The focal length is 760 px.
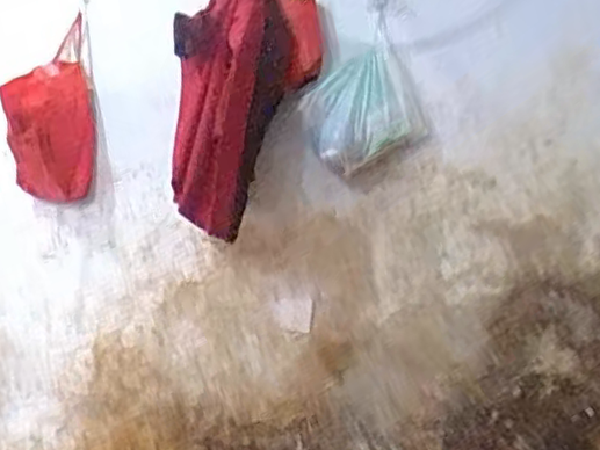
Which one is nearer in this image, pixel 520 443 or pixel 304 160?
pixel 520 443

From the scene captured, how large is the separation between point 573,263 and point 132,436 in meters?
1.219

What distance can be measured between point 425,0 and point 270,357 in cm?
91.4

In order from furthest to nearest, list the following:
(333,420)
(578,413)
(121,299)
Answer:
1. (121,299)
2. (333,420)
3. (578,413)

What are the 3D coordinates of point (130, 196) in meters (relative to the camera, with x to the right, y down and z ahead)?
(-0.475, -0.080, 2.124)

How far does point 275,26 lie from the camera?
1.892m

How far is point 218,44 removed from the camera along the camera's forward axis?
186.3 centimetres

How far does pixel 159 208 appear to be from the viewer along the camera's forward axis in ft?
6.797

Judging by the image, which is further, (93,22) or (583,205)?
(93,22)

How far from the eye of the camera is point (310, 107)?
187.4 cm

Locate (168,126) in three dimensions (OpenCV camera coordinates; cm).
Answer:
(-35.6, -26.4, 207.8)

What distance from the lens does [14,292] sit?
7.384 feet

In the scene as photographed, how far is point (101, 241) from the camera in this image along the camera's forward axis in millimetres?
2160

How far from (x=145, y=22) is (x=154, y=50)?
9.9cm

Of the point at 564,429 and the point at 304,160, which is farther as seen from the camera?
the point at 304,160

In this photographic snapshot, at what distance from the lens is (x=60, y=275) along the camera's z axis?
2.198m

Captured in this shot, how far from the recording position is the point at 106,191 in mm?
2163

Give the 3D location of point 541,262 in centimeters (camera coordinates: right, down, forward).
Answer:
(50.9, 8.2, 165.7)

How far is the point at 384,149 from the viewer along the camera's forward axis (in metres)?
1.772

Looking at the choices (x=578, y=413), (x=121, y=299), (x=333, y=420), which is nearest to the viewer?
(x=578, y=413)

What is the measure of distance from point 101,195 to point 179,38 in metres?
0.541

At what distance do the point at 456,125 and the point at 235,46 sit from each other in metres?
0.552

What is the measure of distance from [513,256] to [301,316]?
20.48 inches
